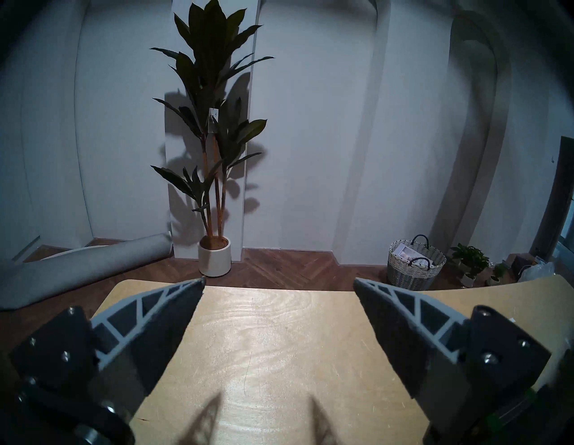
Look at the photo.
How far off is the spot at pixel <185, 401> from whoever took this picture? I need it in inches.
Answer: Looks like 7.1 in.
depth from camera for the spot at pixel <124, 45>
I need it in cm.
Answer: Depth: 112.5 cm.
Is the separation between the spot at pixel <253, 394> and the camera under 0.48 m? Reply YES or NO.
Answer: YES
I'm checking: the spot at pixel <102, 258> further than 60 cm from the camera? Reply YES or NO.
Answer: YES
